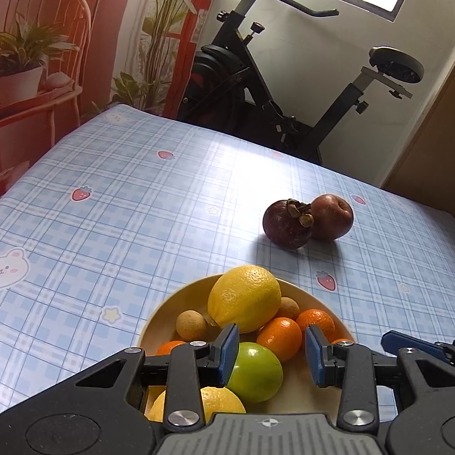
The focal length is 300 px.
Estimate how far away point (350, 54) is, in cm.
105.6
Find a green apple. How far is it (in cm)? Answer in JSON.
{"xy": [256, 379], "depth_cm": 19.2}
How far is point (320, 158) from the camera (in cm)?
115.9
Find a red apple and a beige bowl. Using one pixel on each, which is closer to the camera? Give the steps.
Red apple: at (333, 213), depth ~ 36.4 cm
Beige bowl: at (297, 395), depth ~ 23.4 cm
Compare the depths: 23.4 < 36.4
Closer: beige bowl
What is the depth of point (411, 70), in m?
0.730
